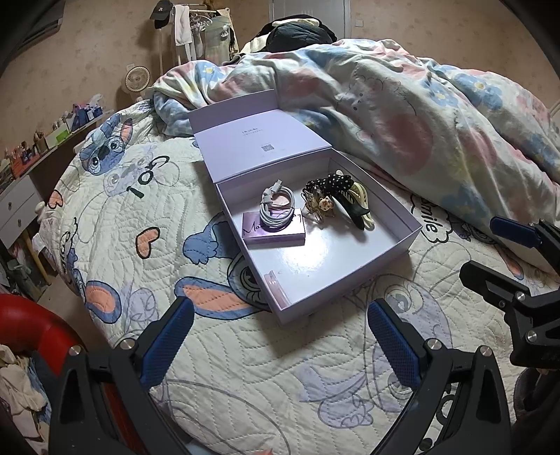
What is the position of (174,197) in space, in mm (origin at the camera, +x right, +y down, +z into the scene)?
(-203, -76, 380)

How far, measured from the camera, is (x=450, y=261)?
0.884 ft

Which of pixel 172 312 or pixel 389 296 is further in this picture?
pixel 389 296

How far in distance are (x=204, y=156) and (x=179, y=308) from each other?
13.42 inches

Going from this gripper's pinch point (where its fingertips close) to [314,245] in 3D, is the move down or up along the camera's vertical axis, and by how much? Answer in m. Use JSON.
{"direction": "up", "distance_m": 0.023}

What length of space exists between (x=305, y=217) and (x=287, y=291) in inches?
4.94

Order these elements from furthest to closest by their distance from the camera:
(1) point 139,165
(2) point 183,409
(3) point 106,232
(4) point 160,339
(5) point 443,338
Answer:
(1) point 139,165 → (3) point 106,232 → (5) point 443,338 → (2) point 183,409 → (4) point 160,339

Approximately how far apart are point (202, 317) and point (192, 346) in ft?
0.13

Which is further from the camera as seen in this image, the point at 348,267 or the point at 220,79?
the point at 220,79

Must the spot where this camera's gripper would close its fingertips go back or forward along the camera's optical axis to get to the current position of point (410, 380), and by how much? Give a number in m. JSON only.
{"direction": "back", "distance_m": 0.074}

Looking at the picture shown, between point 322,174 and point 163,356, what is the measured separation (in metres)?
0.39

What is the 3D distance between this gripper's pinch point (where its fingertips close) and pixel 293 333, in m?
0.13

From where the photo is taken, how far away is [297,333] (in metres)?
0.23

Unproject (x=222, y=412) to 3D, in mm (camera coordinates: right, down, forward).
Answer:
(-60, 185, 165)

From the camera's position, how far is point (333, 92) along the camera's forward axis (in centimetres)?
38.9

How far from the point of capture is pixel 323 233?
12.31 inches

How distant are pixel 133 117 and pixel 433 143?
87.8 centimetres

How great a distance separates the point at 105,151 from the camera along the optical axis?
0.49m

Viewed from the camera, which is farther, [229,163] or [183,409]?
[229,163]

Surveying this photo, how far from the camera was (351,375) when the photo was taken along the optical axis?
0.638 ft

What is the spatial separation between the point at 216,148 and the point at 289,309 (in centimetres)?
32.7

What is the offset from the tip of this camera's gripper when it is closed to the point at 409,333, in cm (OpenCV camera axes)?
(5.6, 0.6, -5.8)

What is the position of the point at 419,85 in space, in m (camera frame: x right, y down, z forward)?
(0.294, -0.318, 0.292)

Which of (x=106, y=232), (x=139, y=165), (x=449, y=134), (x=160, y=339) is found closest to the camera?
(x=160, y=339)

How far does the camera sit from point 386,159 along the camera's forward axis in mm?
361

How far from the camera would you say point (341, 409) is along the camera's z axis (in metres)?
0.17

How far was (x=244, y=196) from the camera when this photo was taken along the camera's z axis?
1.171 ft
